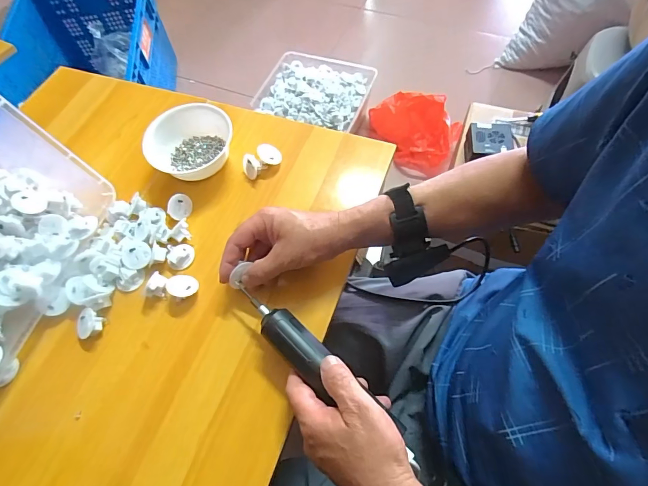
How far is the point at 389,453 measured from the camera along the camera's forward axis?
279 mm

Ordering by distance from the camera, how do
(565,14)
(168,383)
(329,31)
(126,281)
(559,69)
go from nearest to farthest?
1. (168,383)
2. (126,281)
3. (565,14)
4. (559,69)
5. (329,31)

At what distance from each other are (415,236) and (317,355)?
6.56 inches

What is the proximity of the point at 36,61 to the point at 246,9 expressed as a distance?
822 millimetres

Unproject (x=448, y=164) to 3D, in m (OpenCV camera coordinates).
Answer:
(0.358, -0.226, 1.103)

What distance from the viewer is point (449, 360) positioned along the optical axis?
1.363ft

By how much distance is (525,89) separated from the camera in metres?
1.236

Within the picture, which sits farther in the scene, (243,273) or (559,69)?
(559,69)

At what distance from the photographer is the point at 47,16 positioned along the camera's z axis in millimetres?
1106

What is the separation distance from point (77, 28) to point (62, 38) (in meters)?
0.054

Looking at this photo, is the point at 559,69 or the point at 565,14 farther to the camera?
the point at 559,69

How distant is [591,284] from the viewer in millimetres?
249

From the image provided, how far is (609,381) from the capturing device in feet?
0.766

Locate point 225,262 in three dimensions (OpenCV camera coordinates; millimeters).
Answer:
(-105, 21, 407)

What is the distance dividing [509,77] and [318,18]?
0.844 m

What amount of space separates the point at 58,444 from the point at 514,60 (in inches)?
57.43

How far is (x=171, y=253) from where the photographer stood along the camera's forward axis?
0.456 metres

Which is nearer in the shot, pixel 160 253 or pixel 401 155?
pixel 160 253

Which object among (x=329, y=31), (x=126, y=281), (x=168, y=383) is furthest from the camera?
(x=329, y=31)

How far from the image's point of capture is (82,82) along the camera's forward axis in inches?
24.37

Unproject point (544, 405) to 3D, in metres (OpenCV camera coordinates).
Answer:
(0.157, 0.116, 0.274)

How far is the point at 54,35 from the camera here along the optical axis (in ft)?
3.695

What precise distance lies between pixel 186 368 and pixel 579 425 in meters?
0.352
